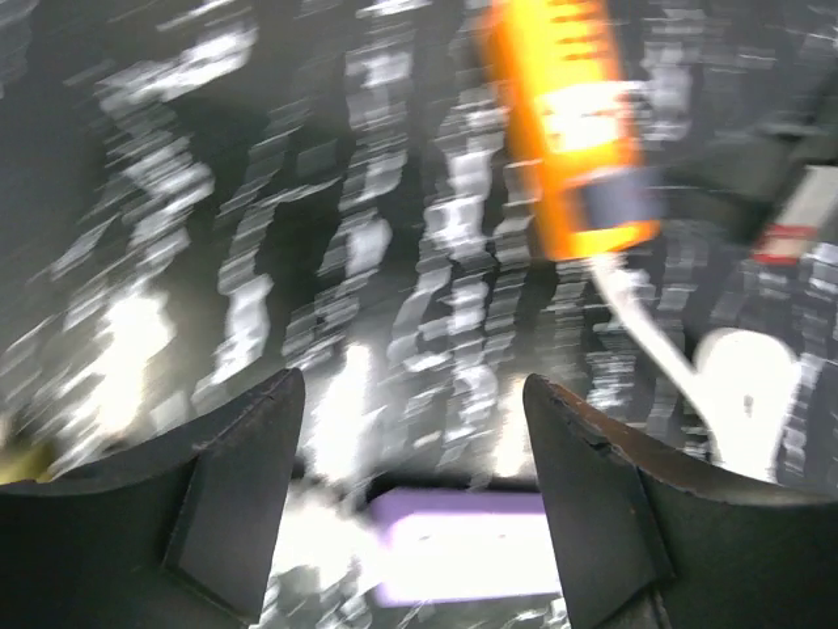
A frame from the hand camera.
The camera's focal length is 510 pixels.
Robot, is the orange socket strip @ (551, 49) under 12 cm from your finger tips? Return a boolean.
False
